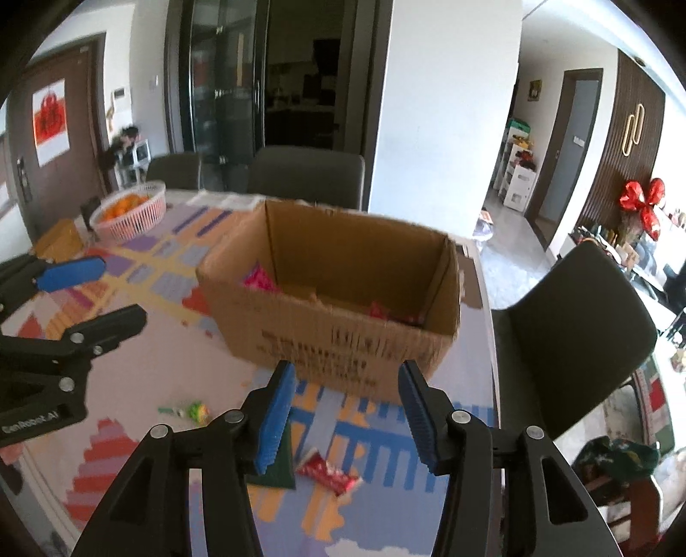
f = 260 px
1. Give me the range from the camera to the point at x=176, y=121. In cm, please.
Around 133.1 cm.
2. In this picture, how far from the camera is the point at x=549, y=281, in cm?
Around 56.4 cm.
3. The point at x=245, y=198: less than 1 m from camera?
Yes.
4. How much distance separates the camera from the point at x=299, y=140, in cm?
Around 302.8 cm.
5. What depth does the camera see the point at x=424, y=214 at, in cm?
Around 134.6 cm.
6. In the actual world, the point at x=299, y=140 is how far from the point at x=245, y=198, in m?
Around 2.976 m.
